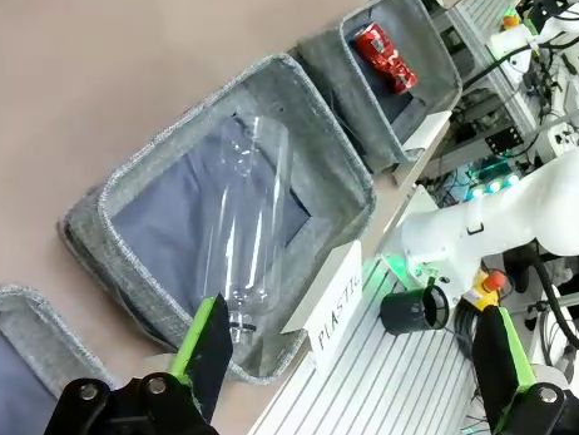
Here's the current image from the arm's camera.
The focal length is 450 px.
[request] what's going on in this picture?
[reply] a clear plastic bottle lies in a grey fabric bin labelled plastic, with a crushed red can in another bin and a white robot arm off to the right.
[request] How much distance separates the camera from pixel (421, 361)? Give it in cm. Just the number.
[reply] 84.8
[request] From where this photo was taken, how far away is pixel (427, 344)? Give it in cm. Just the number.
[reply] 87.2
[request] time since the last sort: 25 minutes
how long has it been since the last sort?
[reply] 25 minutes
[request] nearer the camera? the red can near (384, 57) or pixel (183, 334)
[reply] pixel (183, 334)
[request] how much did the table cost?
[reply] can't tell the price from a photo.
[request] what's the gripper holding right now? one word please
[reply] nothing
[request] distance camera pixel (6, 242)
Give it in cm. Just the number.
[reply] 35.4
